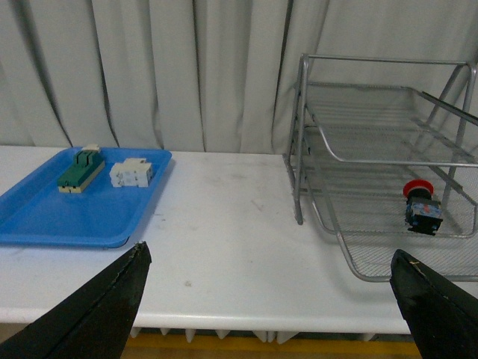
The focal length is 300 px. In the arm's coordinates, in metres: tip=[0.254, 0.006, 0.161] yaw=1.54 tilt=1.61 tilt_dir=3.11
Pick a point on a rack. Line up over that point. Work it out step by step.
Rack: at (358, 158)
Spot straight below the gripper: below the picture
Offset right in the picture ~ 0.161 m
Offset up in the picture ~ 0.300 m
Picture right, in the arm's axes = (cos(yaw), sin(yaw)) = (cos(1.54), sin(1.54)) = (0.031, 1.000)
Picture up, in the arm's axes = (-sin(yaw), cos(yaw)) = (-1.000, 0.031)
Move = offset right * picture right + offset up * picture up = 0.161 * (0.031, 1.000) + 0.300 * (-1.000, 0.031) = (-0.295, 0.170) m
New position = tip + move = (0.254, 0.006) + (-0.295, 0.170) = (-0.041, 0.176) m
Distance to move = sqrt((-0.295)**2 + 0.170**2) = 0.340 m
Lined up before moving (within 0.02 m)? 0.340 >= 0.02, so no
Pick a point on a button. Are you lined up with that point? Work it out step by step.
Button: at (422, 206)
Spot straight below the gripper: below the picture
Offset right in the picture ~ 0.235 m
Offset up in the picture ~ 0.246 m
Picture right, in the arm's axes = (cos(yaw), sin(yaw)) = (cos(1.54), sin(1.54)) = (0.031, 1.000)
Picture up, in the arm's axes = (-sin(yaw), cos(yaw)) = (-1.000, 0.031)
Move = offset right * picture right + offset up * picture up = 0.235 * (0.031, 1.000) + 0.246 * (-1.000, 0.031) = (-0.239, 0.243) m
New position = tip + move = (0.254, 0.006) + (-0.239, 0.243) = (0.015, 0.249) m
Distance to move = sqrt((-0.239)**2 + 0.243**2) = 0.341 m
Lined up (within 0.02 m)? 0.341 >= 0.02, so no
